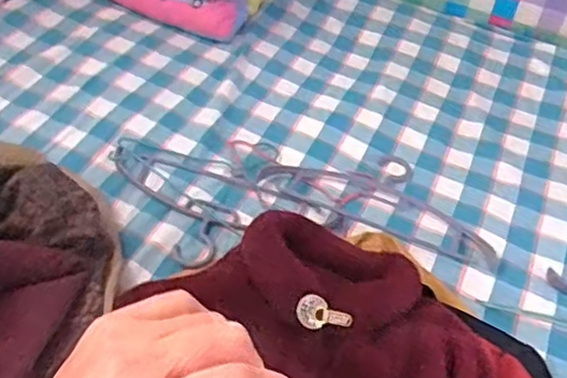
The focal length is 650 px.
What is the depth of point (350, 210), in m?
1.09
